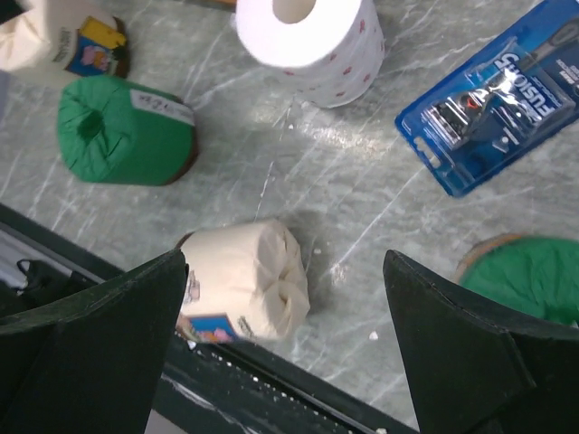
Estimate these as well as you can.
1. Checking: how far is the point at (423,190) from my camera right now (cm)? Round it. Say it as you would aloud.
thirty-five centimetres
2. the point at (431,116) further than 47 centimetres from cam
no
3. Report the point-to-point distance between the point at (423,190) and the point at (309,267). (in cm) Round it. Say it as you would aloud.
fifteen centimetres
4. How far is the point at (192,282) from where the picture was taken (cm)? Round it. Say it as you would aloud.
thirty-three centimetres
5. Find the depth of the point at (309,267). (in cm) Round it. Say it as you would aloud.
forty centimetres
